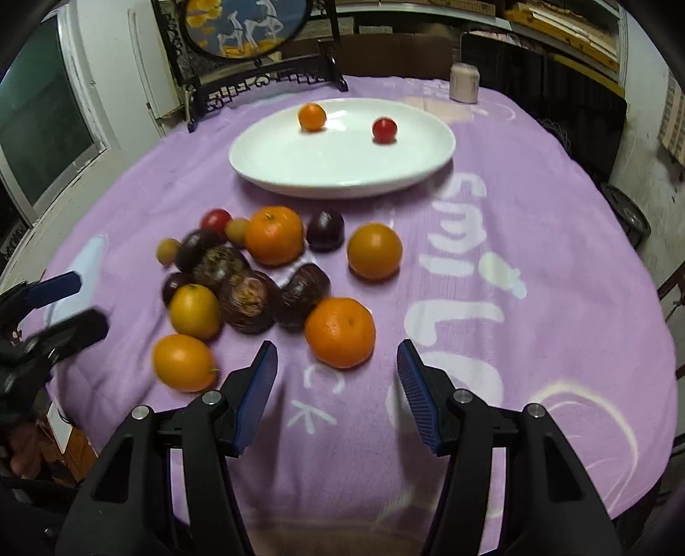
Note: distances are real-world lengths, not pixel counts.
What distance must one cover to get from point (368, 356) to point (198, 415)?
3.57 inches

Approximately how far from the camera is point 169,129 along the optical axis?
1146mm

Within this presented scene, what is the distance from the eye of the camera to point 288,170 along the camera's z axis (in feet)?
0.870

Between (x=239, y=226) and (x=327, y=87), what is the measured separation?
566 millimetres

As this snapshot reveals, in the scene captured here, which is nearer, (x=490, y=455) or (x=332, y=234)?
(x=490, y=455)

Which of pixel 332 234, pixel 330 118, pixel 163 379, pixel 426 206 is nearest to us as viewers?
pixel 163 379

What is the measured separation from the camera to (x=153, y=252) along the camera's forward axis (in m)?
0.219

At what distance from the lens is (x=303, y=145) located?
0.303 m

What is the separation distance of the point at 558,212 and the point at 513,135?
19.6 cm

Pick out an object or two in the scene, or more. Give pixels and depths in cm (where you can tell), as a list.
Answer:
- framed deer screen [243,25]
- white plate [342,170]: 25.4 cm
- red tomato [384,128]: 26.8 cm

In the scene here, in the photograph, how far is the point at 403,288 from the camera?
0.171 metres

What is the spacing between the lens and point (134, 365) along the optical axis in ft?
0.470

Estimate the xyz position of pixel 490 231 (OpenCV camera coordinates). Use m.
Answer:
(0.125, -0.040, 0.190)

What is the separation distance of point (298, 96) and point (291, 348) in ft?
1.931

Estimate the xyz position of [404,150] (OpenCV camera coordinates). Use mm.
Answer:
(75, -148, 271)

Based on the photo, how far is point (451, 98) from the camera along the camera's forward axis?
43.9 centimetres

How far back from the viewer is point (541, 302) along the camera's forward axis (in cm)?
14.6

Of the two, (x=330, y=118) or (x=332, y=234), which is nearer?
(x=332, y=234)
